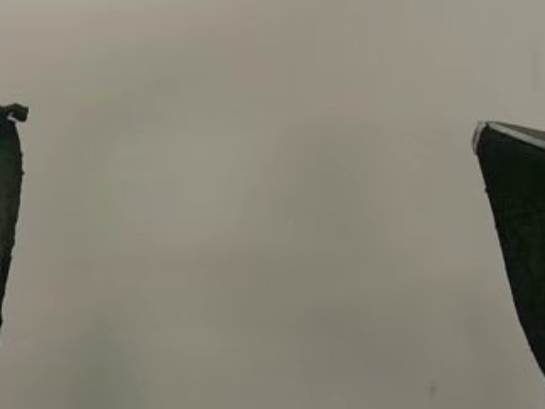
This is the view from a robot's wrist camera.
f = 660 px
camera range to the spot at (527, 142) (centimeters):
8.8
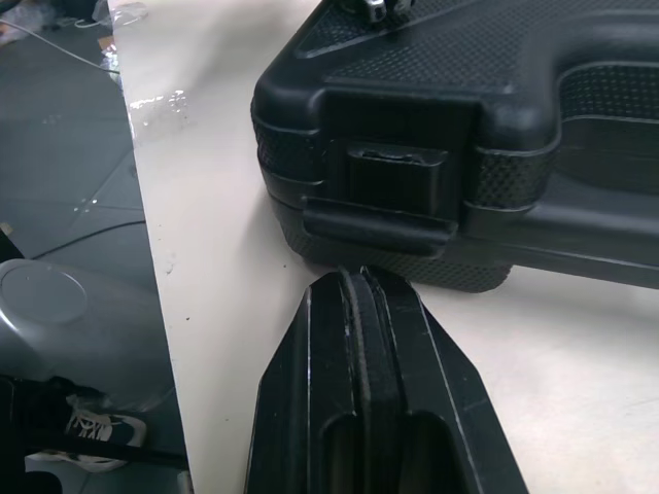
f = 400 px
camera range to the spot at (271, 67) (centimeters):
9.6
